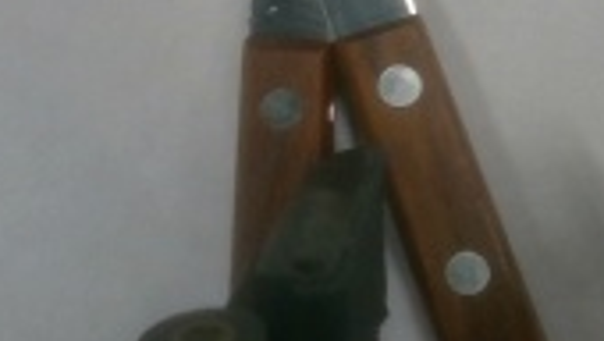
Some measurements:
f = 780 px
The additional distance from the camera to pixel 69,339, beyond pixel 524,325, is 2.2cm.
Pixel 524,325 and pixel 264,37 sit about 5.6cm from each other.
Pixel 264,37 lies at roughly 11.7cm from the camera.
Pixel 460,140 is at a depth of 10.7cm.
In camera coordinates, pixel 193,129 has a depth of 12.4cm.
